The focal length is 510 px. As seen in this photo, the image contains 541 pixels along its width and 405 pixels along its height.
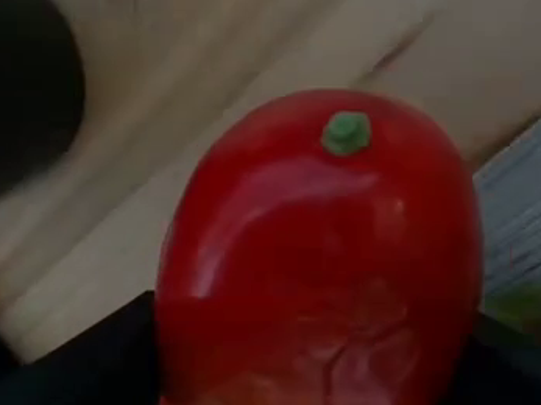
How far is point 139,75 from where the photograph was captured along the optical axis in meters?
0.171

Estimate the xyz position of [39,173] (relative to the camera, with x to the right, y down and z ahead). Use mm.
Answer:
(-89, -11, 191)

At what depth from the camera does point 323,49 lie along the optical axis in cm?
15.2

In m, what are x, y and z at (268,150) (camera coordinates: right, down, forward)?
(0.000, -0.008, 0.077)

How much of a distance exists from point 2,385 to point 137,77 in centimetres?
12.7

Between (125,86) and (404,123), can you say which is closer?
(404,123)

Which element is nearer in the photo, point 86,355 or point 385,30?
point 86,355

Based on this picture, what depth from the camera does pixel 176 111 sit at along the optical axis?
0.171 meters

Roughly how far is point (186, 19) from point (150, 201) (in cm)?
6.4

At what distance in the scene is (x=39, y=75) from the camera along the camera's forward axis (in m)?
0.155

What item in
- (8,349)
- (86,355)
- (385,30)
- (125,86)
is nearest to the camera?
(86,355)

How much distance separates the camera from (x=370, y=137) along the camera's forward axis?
2.93 inches

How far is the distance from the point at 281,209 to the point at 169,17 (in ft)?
0.368

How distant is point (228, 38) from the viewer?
0.522 ft

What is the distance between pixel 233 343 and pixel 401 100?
0.099 meters

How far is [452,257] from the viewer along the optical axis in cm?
7.7

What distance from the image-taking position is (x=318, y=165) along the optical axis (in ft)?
0.240

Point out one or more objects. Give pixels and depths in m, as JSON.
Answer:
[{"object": "red-orange pepper", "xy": [320, 298], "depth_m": 0.074}]
